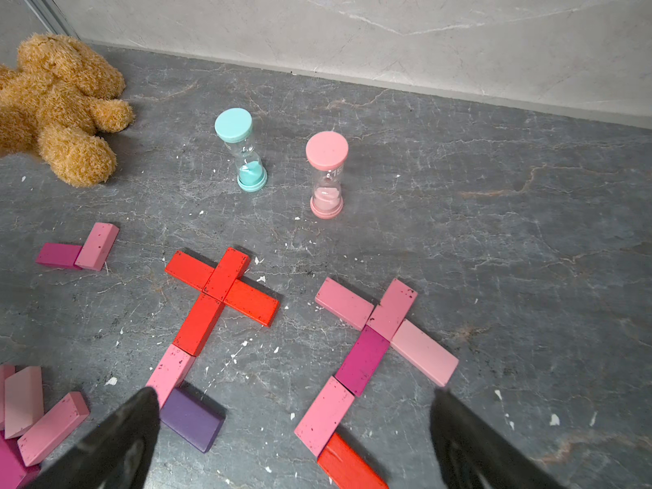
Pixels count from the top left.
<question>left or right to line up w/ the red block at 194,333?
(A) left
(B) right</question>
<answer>(A)</answer>
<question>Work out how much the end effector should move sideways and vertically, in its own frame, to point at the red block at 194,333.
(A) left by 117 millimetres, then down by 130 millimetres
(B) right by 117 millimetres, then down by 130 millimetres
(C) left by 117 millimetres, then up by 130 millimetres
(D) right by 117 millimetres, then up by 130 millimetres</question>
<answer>(A)</answer>
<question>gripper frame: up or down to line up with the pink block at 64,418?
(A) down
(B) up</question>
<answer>(A)</answer>
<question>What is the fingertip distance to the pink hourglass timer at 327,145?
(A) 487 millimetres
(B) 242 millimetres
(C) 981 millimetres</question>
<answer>(B)</answer>
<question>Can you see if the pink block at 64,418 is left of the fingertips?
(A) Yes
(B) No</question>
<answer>(A)</answer>
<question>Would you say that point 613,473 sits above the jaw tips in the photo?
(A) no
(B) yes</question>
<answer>(A)</answer>
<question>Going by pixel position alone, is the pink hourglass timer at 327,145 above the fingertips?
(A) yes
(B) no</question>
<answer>(A)</answer>
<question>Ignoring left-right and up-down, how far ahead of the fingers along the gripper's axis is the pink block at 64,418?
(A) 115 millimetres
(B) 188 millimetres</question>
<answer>(A)</answer>
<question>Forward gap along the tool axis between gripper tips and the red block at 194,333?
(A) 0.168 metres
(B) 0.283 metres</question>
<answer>(A)</answer>
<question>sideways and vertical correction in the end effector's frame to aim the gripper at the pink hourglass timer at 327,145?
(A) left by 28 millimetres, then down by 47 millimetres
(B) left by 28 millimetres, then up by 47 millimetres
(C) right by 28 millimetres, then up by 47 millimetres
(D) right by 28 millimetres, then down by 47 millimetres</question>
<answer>(C)</answer>
